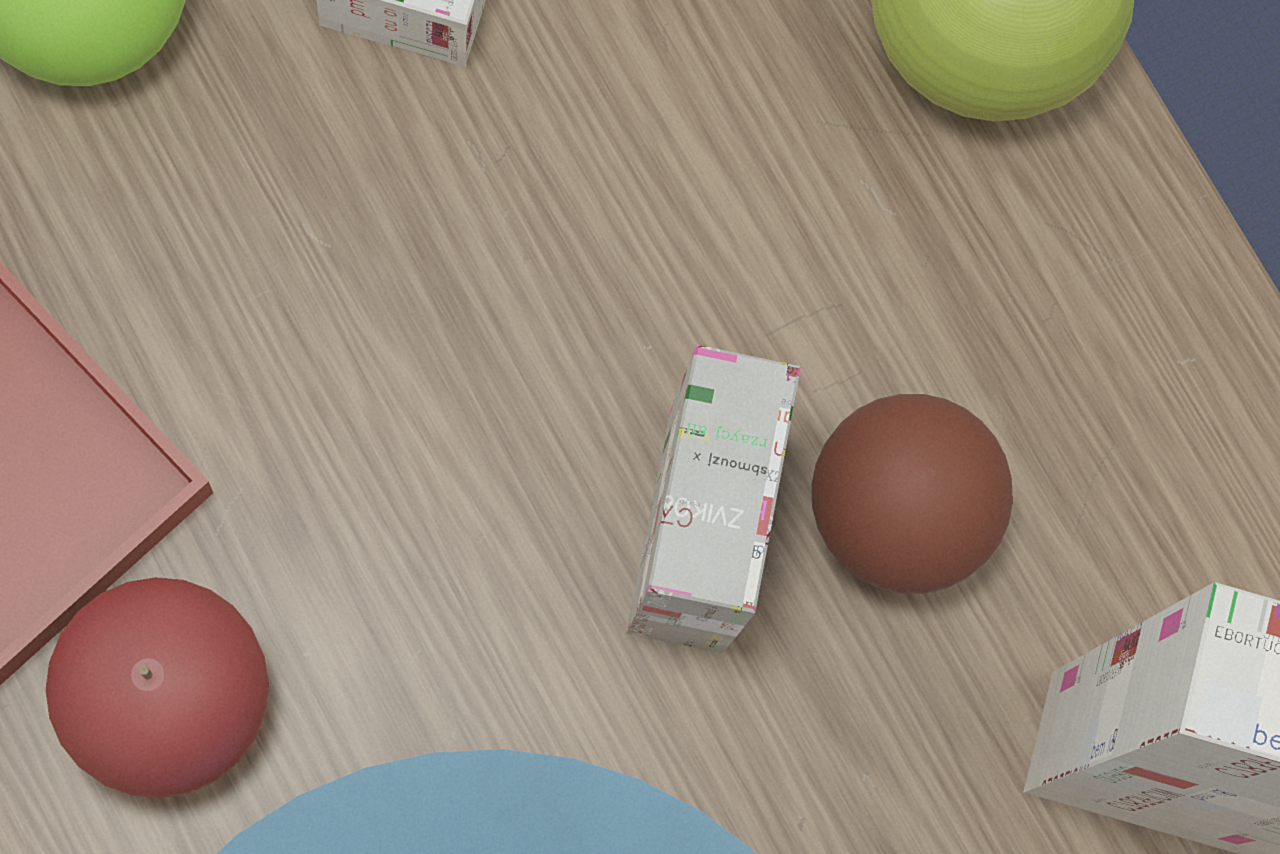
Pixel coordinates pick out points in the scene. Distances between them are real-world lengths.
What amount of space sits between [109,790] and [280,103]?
20.8 cm

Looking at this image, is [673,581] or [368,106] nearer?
[673,581]

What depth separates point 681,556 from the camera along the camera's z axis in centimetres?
69.4

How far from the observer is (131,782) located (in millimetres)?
711

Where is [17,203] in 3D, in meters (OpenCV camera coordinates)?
(-0.182, -0.065, 0.783)

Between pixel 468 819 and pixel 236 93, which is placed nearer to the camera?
pixel 468 819

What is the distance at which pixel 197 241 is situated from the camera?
0.79 m

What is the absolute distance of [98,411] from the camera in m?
0.77

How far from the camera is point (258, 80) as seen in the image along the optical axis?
0.80 meters

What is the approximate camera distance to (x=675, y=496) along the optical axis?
697 millimetres

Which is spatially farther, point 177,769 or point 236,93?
point 236,93

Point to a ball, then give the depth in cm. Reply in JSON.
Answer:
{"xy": [912, 493], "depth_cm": 72.7}

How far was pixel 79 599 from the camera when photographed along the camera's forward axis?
744mm

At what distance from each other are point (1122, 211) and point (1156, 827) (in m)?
0.18

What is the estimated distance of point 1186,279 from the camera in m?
0.81

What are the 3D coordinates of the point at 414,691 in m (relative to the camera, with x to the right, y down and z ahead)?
(-0.064, 0.075, 0.761)

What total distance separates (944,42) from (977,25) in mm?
11

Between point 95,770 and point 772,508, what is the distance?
19.3cm
